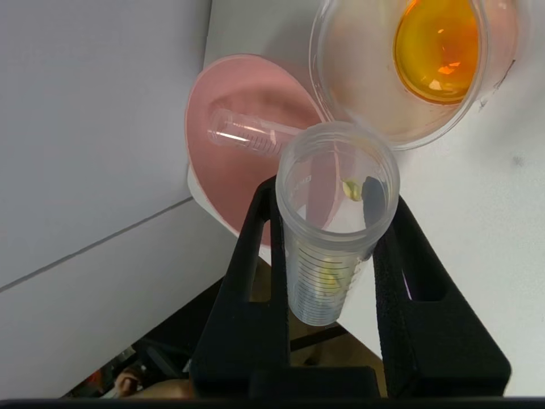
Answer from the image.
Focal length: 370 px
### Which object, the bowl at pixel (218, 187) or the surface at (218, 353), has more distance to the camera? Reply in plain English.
In terms of distance to the camera, between the bowl at pixel (218, 187) and the surface at (218, 353) the larger belongs to the bowl at pixel (218, 187).

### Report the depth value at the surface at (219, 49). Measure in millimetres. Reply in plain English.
The camera sees the surface at (219, 49) at a depth of 352mm.

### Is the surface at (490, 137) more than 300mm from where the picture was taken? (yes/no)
no

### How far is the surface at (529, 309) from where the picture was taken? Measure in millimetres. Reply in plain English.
The surface at (529, 309) has a depth from the camera of 263mm.

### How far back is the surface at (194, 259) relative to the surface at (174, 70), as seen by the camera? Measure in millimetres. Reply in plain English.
The depth offset of the surface at (194, 259) relative to the surface at (174, 70) is 286mm.

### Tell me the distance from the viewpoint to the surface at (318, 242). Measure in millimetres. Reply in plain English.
Seen from the camera, the surface at (318, 242) lies at a depth of 101mm.

